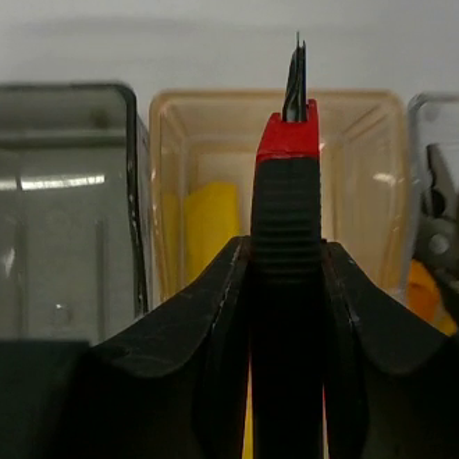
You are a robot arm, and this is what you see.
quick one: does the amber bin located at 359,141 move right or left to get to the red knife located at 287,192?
Left.

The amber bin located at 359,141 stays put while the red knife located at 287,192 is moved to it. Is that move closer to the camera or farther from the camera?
Farther.

